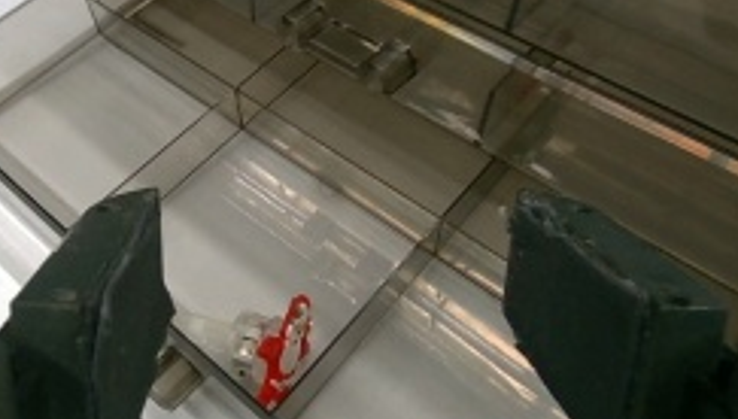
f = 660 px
Between the surface at x=68, y=153 and the surface at x=138, y=338, the more distant from the lens is the surface at x=68, y=153.
The estimated depth of the surface at x=171, y=405 from the camera is 5.6 in.
The depth of the surface at x=62, y=83 exceeds that of the surface at x=460, y=296 by 1.5 in.
Along the camera's viewing axis, the surface at x=687, y=341 is 2.6 in out.
Measured from the camera, the surface at x=56, y=119 is 8.1 in away.
